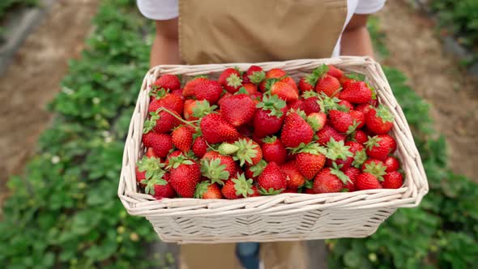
The pile of strawberry at (265, 135) or the strawberry at (269, 116): which one's larger? Reply in plain English.
Regardless of how they appear in the image, the bigger of the pile of strawberry at (265, 135) and the strawberry at (269, 116) is the pile of strawberry.
Quick check: width of the strawberry at (269, 116)? Measure in millimetres. Reply in plain English.
The width across the strawberry at (269, 116) works out to 38 millimeters.
gripper aperture needed for the green strawberry calyx at (272, 105)? Measure in millimetres. Reply in plain English.
Edge to edge, the green strawberry calyx at (272, 105) spans 35 millimeters.
